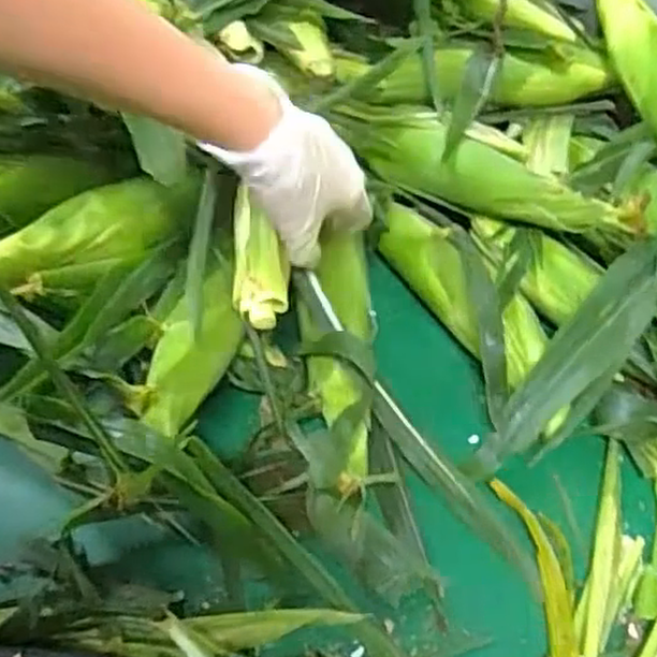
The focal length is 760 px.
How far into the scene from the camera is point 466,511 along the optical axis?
530mm

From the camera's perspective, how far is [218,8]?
2.026 ft

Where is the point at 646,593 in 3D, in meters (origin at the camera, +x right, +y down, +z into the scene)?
(0.217, 0.181, 0.482)

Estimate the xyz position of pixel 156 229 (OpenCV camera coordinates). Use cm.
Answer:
(-12.5, -7.3, 59.2)

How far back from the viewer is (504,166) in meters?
0.620

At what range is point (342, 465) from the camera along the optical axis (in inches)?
20.69

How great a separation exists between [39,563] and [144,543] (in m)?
0.067

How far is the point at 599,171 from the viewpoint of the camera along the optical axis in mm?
602

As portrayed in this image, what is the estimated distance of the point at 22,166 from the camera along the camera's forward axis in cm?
59.3

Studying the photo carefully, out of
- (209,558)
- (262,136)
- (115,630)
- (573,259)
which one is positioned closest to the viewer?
(262,136)

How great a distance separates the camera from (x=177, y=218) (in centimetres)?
60.2

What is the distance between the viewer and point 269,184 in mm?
472

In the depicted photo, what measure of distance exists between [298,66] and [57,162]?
202 millimetres

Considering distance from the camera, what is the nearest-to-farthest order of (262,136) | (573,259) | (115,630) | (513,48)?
1. (262,136)
2. (115,630)
3. (573,259)
4. (513,48)

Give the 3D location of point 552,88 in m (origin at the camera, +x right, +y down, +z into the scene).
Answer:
(0.202, -0.215, 0.667)

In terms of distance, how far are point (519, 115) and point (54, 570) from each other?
527 mm

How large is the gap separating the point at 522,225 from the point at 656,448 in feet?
0.689

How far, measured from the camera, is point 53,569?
533mm

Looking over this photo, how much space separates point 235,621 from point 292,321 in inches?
8.63

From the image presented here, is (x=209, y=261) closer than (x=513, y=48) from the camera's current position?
Yes

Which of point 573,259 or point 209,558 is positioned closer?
point 209,558

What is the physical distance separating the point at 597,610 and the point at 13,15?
47.2 centimetres

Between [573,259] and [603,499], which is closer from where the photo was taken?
[603,499]
